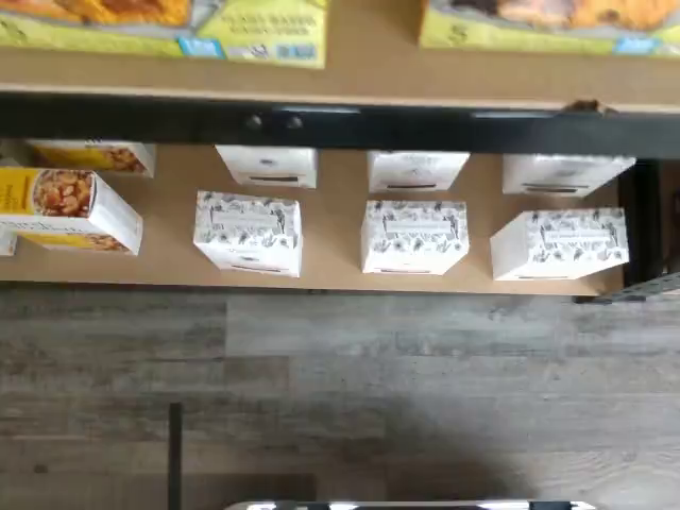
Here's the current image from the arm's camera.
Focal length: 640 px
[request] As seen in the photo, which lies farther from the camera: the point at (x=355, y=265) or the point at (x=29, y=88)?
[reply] the point at (x=355, y=265)
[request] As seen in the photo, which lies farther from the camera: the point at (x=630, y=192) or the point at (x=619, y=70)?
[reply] the point at (x=630, y=192)
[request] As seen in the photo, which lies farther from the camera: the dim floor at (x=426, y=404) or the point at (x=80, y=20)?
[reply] the dim floor at (x=426, y=404)
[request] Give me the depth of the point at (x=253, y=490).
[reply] 96.4 centimeters
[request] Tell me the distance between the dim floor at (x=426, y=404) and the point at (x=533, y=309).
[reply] 22.7 centimeters
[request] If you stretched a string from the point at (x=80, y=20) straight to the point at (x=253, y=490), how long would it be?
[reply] 81.8 centimeters
